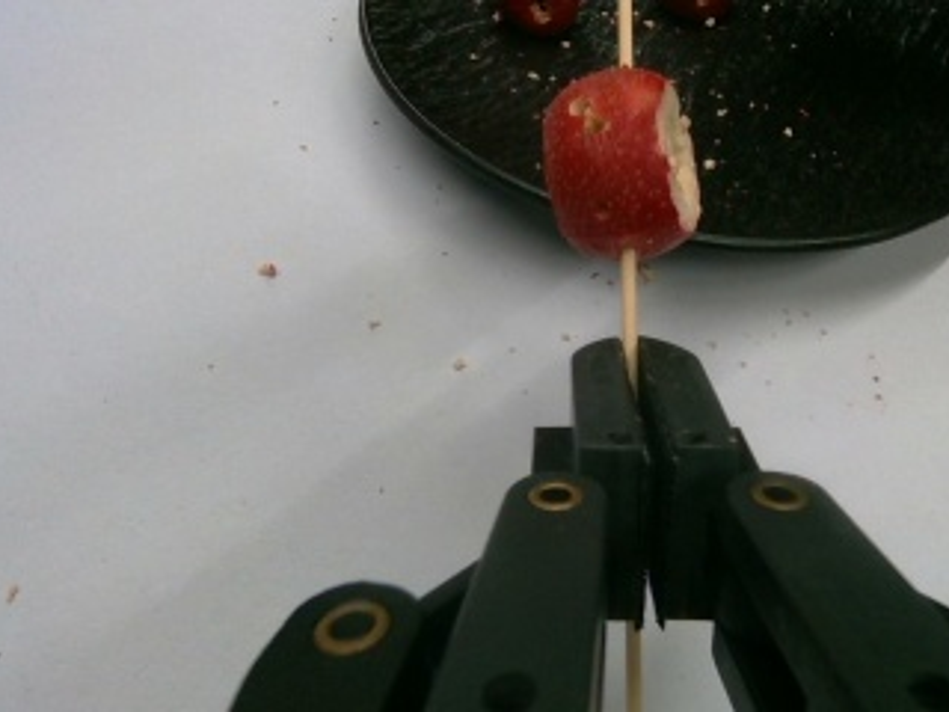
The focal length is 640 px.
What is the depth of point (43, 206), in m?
0.168
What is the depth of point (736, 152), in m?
0.189
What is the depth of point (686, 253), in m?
0.179
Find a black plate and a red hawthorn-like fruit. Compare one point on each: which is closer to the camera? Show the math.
Black plate: pixel (849, 93), depth ~ 21.2 cm
Red hawthorn-like fruit: pixel (618, 149), depth ~ 8.9 cm
Comparison: 8.9 < 21.2
Closer to the camera: red hawthorn-like fruit
